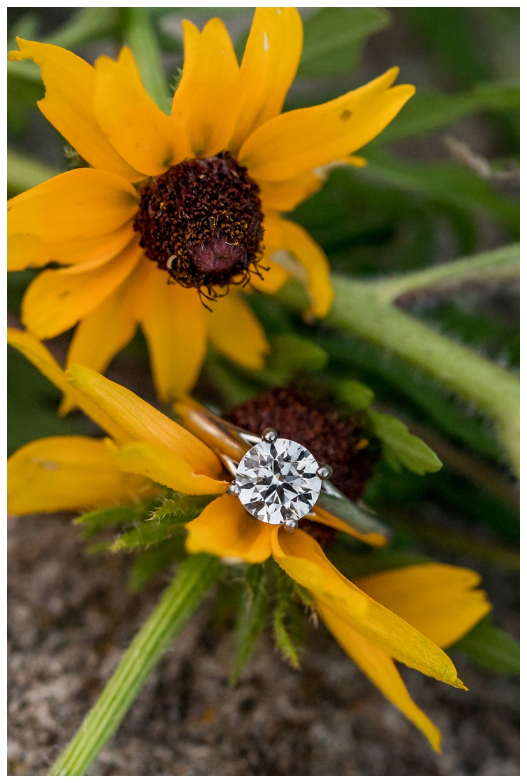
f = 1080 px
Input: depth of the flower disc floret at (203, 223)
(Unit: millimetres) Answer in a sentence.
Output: The estimated depth of the flower disc floret at (203, 223) from the camera is 92mm.
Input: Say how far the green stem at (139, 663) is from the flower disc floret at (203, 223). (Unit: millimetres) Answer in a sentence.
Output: The actual distance between the green stem at (139, 663) and the flower disc floret at (203, 223) is close to 38mm.
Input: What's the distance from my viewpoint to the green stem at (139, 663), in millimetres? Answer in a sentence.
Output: The camera is separated from the green stem at (139, 663) by 91mm.
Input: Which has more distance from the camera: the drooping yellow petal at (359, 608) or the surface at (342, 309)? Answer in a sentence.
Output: From the camera's viewpoint, the farther of the surface at (342, 309) and the drooping yellow petal at (359, 608) is the surface at (342, 309).
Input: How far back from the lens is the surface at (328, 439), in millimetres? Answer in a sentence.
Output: As far as I can tell, the surface at (328, 439) is 100mm from the camera.
